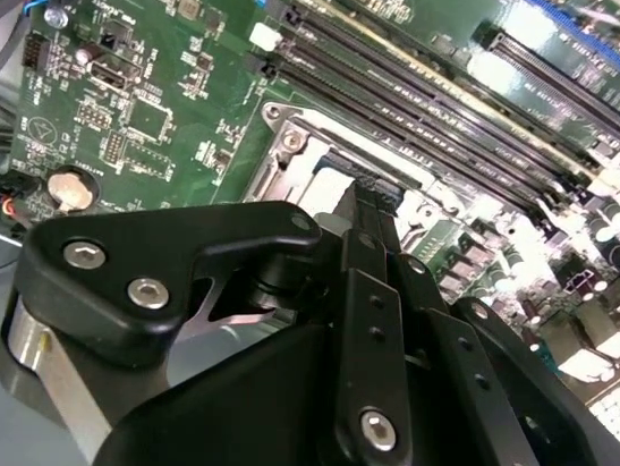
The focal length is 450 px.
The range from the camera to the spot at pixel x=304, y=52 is 0.171 metres.
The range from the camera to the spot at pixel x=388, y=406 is 0.066 metres.
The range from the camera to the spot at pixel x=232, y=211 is 0.104 metres.
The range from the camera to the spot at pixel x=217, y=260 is 0.092 metres.
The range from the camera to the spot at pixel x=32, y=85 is 0.191 metres.
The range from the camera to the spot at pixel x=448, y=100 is 0.179 metres.
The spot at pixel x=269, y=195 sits 0.203 metres from the camera.
